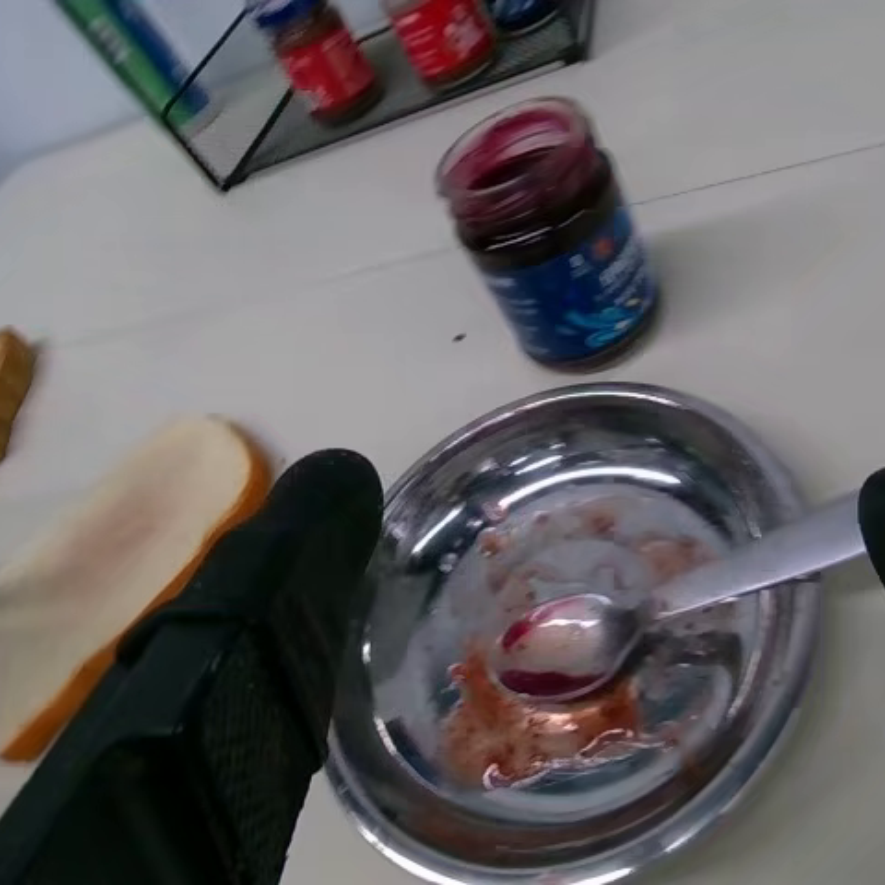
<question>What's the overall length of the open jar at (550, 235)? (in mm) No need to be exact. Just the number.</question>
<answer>93</answer>
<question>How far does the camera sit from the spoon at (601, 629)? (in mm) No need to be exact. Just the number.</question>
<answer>206</answer>
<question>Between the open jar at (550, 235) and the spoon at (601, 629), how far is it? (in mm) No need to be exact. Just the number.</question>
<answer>123</answer>
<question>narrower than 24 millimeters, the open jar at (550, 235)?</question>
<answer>No</answer>
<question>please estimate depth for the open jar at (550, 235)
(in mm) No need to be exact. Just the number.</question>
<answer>231</answer>
